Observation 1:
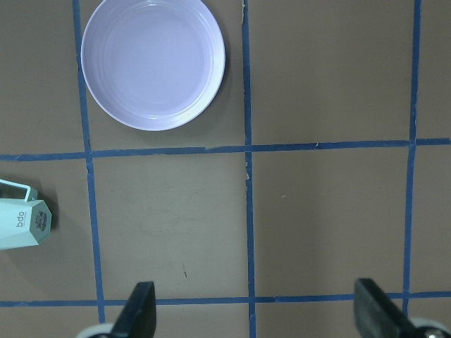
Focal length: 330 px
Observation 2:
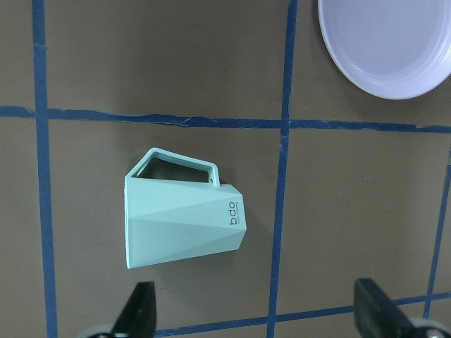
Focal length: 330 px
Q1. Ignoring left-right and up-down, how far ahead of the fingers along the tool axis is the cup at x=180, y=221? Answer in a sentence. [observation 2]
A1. The remaining forward travel before the fingers are even with the cup at x=180, y=221 is 4.6 inches.

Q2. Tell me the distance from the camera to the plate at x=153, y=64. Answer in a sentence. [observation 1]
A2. Measured from the camera, the plate at x=153, y=64 is 18.6 inches away.

